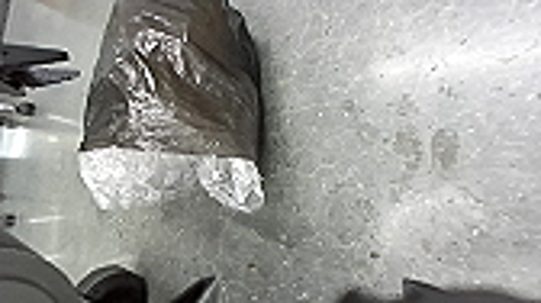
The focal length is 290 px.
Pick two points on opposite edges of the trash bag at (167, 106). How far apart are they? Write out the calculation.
Actual size ≈ 22.9 cm
Edge pixels: (88, 106), (259, 106)
Size in the image = 259 − 88 = 171 px
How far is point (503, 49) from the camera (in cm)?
30.8
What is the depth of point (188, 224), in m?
0.574
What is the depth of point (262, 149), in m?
0.489
